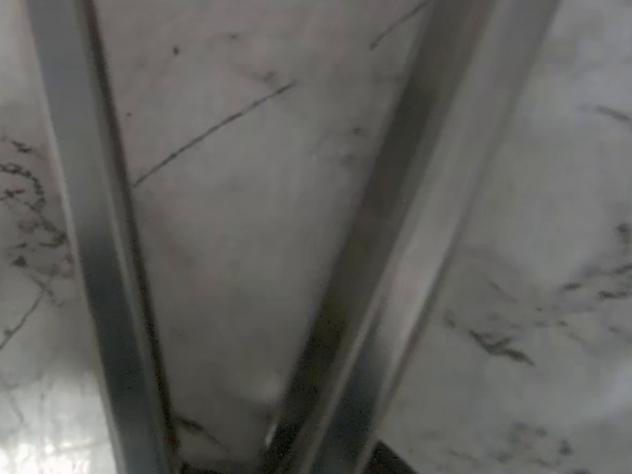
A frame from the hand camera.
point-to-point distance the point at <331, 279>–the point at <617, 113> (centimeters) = 5.0
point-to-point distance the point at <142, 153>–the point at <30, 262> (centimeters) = 2.7
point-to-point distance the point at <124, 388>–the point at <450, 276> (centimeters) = 5.8
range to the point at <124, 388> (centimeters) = 7.5
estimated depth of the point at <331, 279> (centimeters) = 10.1
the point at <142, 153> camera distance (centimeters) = 8.6
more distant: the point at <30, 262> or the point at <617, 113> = point at <617, 113>
